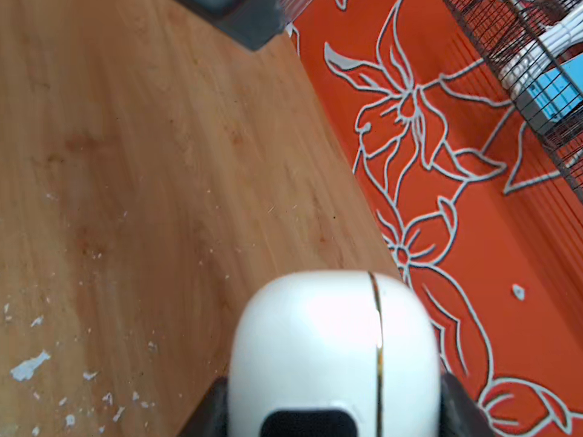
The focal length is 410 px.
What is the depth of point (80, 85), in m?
0.371
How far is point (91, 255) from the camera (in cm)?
29.8
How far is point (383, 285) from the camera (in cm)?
8.6
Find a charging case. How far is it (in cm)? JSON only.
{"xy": [333, 384], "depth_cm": 7.8}
